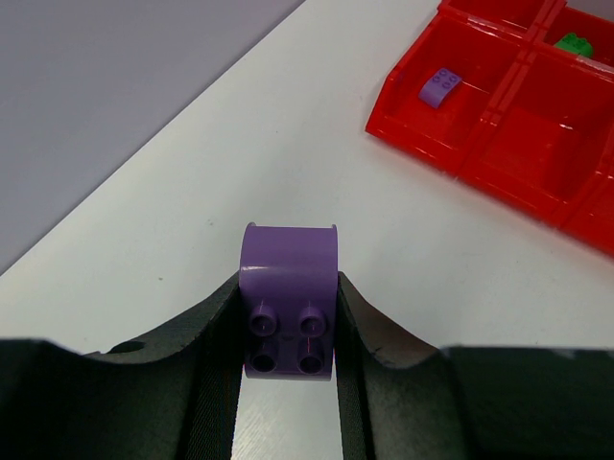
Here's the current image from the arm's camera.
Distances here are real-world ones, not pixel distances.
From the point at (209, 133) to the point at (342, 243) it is 227mm.
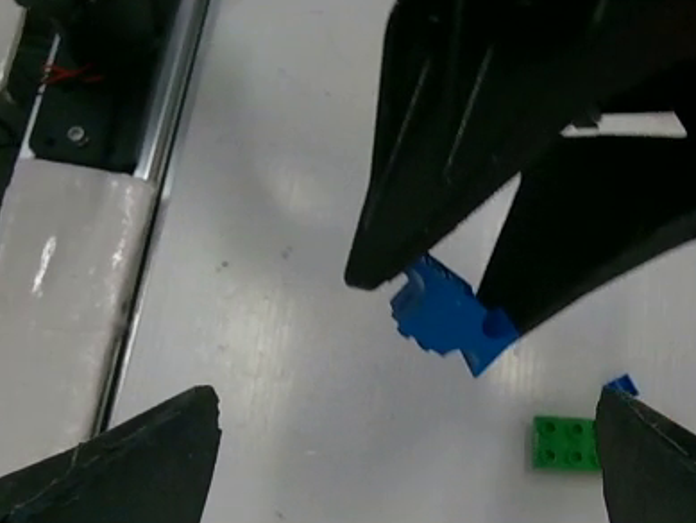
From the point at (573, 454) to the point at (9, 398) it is 340mm.
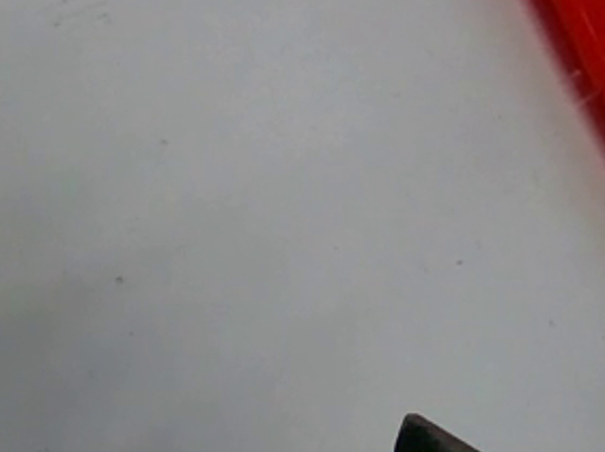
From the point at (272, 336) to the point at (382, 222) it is 85mm.
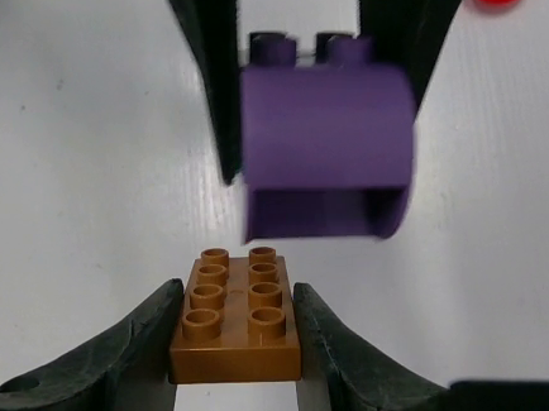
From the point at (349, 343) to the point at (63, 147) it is 391mm.
